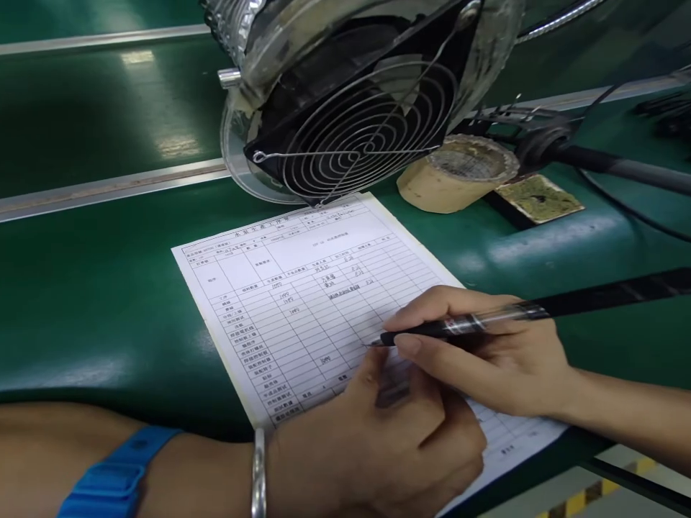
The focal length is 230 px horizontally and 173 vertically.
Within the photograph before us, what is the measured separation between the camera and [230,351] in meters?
0.158

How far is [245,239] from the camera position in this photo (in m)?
0.204

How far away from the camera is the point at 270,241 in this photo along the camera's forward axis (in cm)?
20.9

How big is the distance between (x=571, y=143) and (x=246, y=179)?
11.15 inches

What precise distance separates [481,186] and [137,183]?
0.333 metres

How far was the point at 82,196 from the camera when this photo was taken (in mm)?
175

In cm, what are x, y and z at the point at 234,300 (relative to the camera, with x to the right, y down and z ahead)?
(-9.4, 4.7, 17.6)

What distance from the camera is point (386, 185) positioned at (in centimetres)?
27.8

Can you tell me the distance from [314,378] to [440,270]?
0.165 meters

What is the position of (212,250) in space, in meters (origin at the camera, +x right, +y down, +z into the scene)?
(-0.122, -0.011, 0.188)

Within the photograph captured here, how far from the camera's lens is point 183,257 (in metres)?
0.177

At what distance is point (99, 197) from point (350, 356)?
32.0cm

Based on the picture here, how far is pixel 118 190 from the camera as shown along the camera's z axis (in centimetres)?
19.1

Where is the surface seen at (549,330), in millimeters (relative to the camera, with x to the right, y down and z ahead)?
(100, 49, 150)

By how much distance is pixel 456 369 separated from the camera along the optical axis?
0.417ft

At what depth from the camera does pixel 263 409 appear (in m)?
0.149

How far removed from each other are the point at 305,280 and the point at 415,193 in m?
0.164
